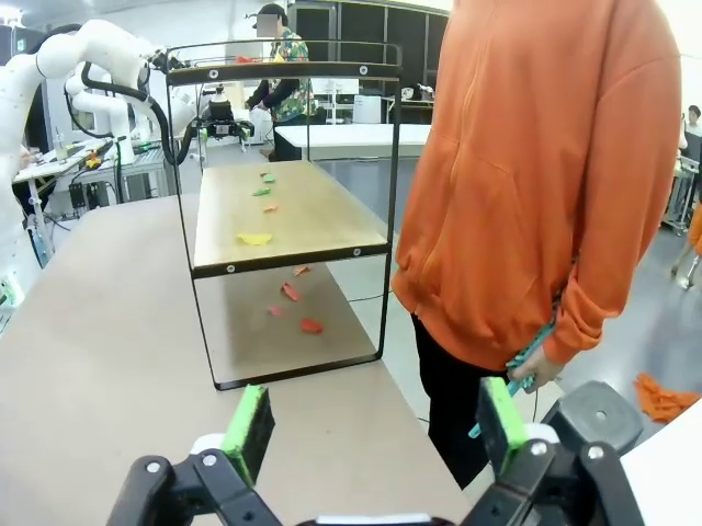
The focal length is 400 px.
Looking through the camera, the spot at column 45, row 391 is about 15.4 inches away.
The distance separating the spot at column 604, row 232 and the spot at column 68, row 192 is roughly 108.3 inches.
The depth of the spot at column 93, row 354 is 18.3 inches.
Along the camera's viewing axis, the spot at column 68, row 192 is 81.6 inches out.
